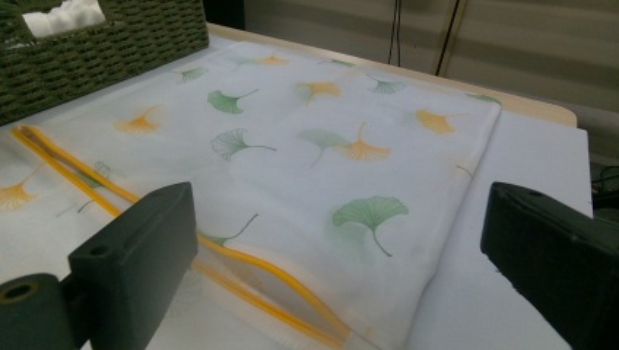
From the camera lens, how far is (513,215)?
0.078 m

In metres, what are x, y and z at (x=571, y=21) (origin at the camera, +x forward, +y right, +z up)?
(1.160, 0.965, 0.565)

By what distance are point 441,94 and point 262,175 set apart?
261 mm

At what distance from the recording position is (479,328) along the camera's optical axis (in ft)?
0.573

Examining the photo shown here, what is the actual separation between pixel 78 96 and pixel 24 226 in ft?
0.708

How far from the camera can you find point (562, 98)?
50.94 inches

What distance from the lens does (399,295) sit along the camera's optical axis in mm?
190

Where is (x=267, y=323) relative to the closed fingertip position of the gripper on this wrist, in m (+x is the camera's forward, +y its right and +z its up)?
(0.067, -0.032, -0.078)

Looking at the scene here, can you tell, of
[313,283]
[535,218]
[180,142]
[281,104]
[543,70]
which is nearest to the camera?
[535,218]

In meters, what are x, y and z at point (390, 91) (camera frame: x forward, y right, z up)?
(0.403, 0.104, 0.106)

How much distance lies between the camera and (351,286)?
0.194 metres

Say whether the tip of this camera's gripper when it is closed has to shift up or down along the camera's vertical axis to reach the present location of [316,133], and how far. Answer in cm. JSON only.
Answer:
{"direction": "up", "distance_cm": 4.9}

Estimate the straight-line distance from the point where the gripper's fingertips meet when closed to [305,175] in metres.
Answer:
0.165

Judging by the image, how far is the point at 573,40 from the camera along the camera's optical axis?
1.183 metres

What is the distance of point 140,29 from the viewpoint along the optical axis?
1.396 ft

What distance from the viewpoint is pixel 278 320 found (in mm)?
180

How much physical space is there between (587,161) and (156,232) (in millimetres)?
375

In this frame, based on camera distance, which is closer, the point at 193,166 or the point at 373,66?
the point at 193,166

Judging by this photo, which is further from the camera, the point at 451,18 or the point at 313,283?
the point at 451,18

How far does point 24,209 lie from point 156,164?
0.102m

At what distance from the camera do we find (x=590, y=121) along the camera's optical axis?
1.236 meters

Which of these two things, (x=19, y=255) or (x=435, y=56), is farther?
(x=435, y=56)

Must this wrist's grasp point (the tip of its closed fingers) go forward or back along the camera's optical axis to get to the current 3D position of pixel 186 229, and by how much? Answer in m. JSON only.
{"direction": "back", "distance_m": 0.025}

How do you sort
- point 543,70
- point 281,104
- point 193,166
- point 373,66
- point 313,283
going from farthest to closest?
point 543,70 > point 373,66 > point 281,104 > point 193,166 > point 313,283

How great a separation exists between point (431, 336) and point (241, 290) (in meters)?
0.111

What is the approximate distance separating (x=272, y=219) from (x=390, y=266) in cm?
9.0

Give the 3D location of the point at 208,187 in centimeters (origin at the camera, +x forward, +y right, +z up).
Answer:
(26.4, -8.4, -1.1)
